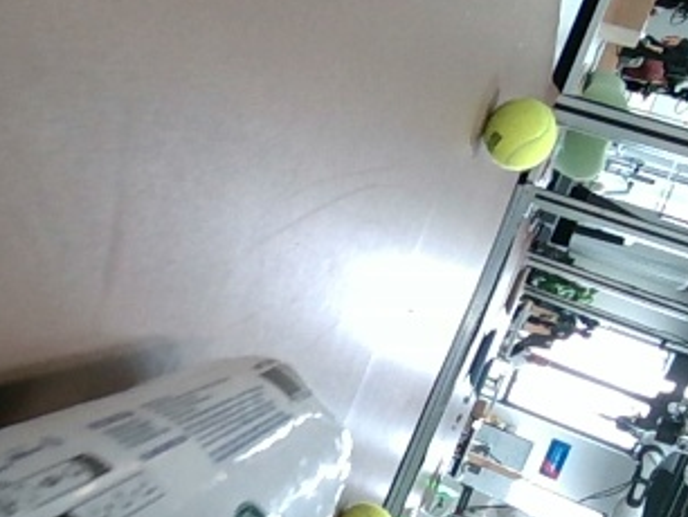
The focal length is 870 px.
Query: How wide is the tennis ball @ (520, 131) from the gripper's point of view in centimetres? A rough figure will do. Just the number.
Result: 7
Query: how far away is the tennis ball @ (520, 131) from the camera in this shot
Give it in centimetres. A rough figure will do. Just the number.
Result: 85
